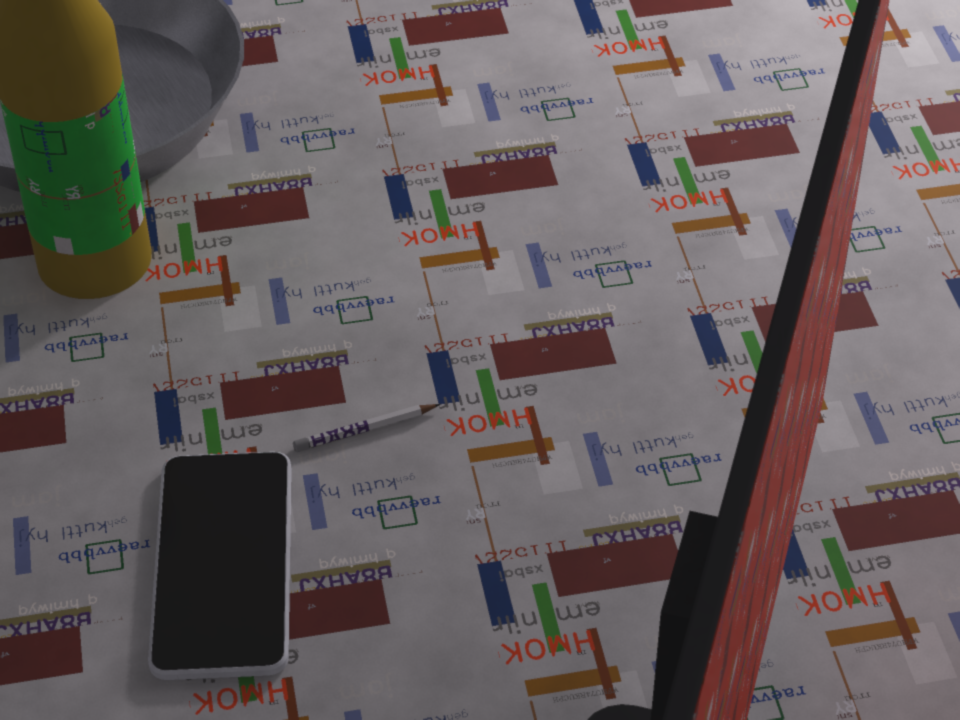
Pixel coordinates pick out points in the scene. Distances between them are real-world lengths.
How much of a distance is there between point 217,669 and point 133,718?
5.2 cm

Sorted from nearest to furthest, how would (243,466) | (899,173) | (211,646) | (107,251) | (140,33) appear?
(211,646) < (243,466) < (107,251) < (899,173) < (140,33)

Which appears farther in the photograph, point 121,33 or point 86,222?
point 121,33

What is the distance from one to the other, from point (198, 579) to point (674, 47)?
58.5 centimetres

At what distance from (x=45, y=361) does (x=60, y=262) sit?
66mm

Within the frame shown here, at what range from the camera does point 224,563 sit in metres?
1.202

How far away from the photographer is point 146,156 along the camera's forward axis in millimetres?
1403

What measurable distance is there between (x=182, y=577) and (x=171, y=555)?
1.8 cm

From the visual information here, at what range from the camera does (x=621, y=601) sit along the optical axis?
46.93 inches

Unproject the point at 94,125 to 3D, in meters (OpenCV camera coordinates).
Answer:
(-0.234, -0.143, 1.268)

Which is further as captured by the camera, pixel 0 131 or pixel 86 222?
pixel 0 131

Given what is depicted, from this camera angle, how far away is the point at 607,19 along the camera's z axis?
5.142ft

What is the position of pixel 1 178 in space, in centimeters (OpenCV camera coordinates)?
(-32.5, -12.3, 141.8)

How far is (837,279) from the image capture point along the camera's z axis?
40.01 inches

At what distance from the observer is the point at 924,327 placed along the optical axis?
4.401ft

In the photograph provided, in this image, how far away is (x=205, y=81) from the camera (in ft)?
4.964

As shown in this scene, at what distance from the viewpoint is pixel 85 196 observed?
130.1 centimetres
